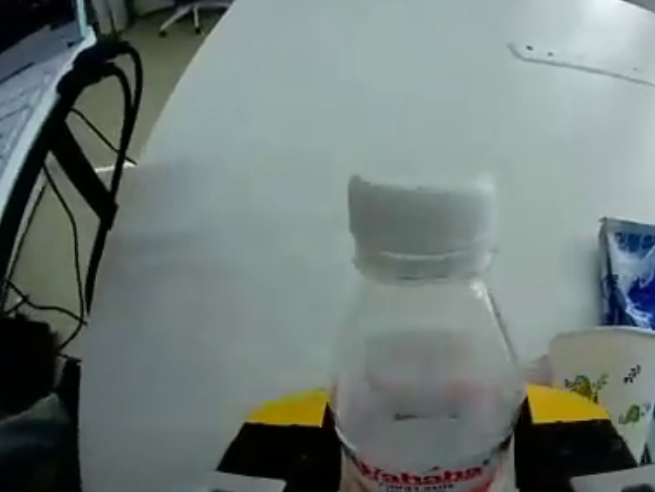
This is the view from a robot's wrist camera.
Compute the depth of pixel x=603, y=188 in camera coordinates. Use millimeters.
265 millimeters
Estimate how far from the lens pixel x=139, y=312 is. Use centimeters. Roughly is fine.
24 centimeters
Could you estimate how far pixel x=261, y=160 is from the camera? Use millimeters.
310 millimeters
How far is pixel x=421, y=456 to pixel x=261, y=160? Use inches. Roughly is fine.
11 inches
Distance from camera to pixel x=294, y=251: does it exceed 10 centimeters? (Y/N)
Y
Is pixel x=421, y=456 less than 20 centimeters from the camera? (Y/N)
Y
